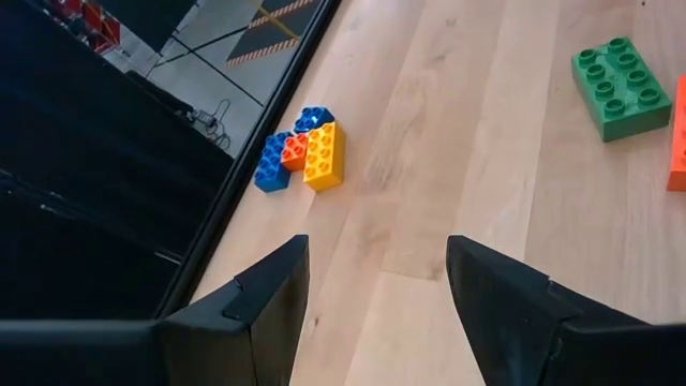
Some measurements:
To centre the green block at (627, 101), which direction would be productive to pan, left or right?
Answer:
right
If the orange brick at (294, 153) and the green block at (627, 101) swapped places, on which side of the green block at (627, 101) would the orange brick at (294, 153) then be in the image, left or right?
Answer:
right
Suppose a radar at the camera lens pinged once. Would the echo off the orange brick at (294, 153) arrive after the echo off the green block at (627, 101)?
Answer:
yes
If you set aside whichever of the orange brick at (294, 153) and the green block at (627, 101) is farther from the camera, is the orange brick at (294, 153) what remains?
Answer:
no
